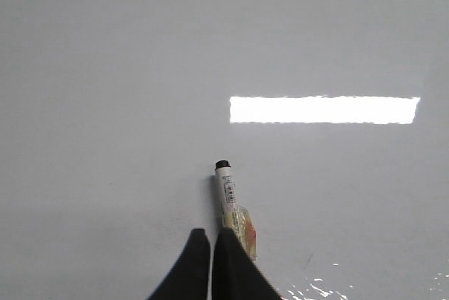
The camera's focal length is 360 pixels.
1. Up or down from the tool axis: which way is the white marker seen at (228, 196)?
Shift down.
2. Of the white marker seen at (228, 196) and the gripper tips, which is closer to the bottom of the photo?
The gripper tips are closer to the bottom edge than the white marker seen at (228, 196).
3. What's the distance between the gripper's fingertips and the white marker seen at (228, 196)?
approx 8.5 inches
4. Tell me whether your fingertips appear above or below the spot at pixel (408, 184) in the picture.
In the picture, the fingertips are below the spot at pixel (408, 184).
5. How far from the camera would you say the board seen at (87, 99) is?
15.1 inches.
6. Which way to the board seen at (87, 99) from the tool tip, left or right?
Pretty sure it's left.
